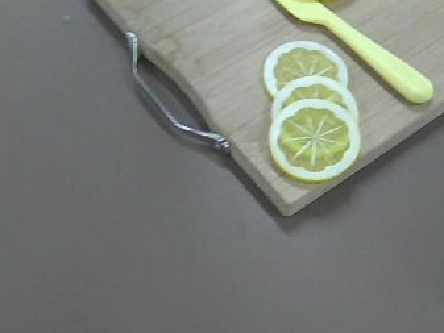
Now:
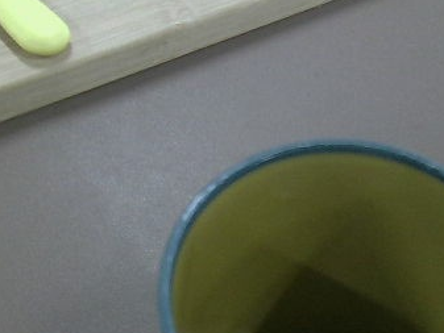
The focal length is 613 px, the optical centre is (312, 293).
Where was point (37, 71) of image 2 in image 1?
[418, 114]
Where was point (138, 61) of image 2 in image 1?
out of view
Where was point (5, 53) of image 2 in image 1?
[396, 103]
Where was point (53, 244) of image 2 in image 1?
out of view
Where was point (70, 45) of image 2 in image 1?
[429, 93]
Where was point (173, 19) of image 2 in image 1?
out of view
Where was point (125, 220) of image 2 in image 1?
out of view
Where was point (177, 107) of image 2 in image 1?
out of view
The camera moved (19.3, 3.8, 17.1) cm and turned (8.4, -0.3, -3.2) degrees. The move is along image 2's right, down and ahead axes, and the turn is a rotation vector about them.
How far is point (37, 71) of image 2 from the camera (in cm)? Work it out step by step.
In image 1: (418, 114)
Lens distortion: small
Corrected for the turn = (418, 114) rotated by (-8.4, 0.3, 3.2) degrees = (425, 214)
Shift in x = 425 - 37 = 388 px
Pixels from centre = 425 - 312 = 113 px
Depth = (focal length * move right - pixels from centre * move ahead) / shift = (613 * 19.3 - 113 * 17.1) / 388 = (11830.9 - 1932.3) / 388 = 9898.6 / 388 = 25.5 cm
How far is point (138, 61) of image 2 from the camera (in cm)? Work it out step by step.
In image 1: out of view, so can't triangulate
Estimated depth: about 28.0 cm
